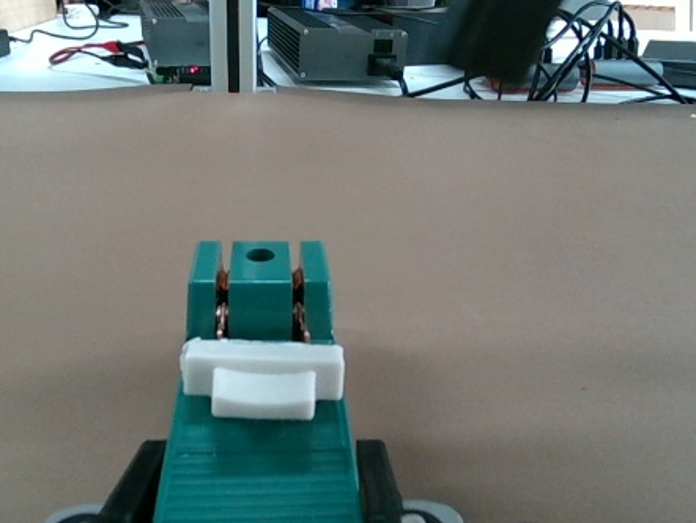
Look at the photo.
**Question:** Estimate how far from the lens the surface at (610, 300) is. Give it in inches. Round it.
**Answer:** About 11 inches.

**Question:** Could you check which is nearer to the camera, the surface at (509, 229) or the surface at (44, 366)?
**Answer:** The surface at (44, 366).

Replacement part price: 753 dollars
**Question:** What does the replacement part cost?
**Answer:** The replacement part costs 753 dollars.

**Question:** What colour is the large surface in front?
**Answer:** Brown

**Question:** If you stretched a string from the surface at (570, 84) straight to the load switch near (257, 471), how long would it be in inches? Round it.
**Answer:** About 26 inches.

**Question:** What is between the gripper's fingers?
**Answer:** A green device with a white piece across it and copper-coloured metal parts is between the black fingers.

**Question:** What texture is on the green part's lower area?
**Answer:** It has a series of horizontal ridges.

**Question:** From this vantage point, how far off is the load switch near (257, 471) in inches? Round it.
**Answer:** About 5 inches.

